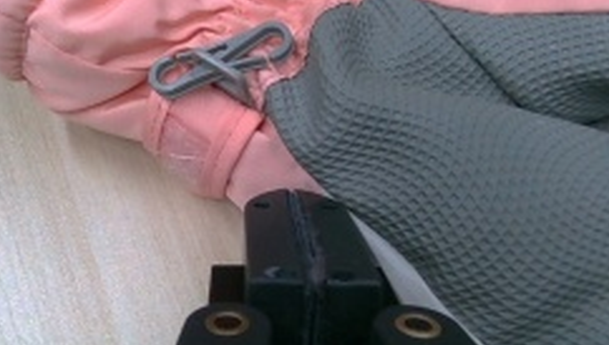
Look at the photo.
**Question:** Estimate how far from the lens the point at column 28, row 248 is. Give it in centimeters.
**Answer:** It's roughly 12.0 cm from the lens.

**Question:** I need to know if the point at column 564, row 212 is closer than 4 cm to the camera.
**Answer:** Nope.

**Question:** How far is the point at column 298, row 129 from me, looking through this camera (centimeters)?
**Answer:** Its depth is about 9.2 cm.

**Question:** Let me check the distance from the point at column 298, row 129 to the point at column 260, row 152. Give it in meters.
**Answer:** Looks like 0.011 m.

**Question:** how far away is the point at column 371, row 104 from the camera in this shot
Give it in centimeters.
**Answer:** The camera is 9.0 cm from the point at column 371, row 104.

